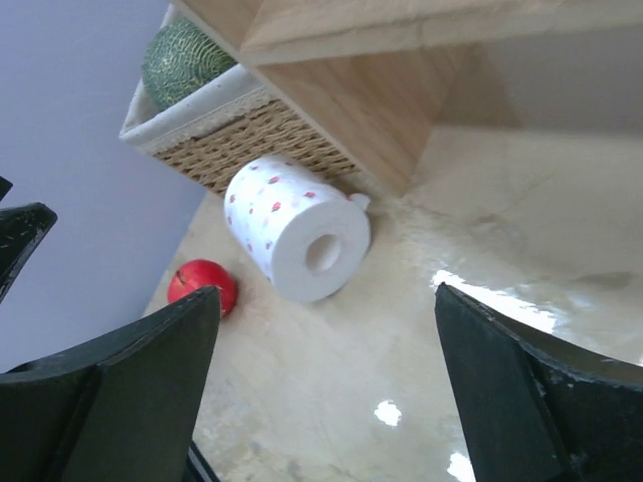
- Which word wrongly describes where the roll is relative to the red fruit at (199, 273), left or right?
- Left
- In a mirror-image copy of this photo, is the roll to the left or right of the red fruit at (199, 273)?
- Left
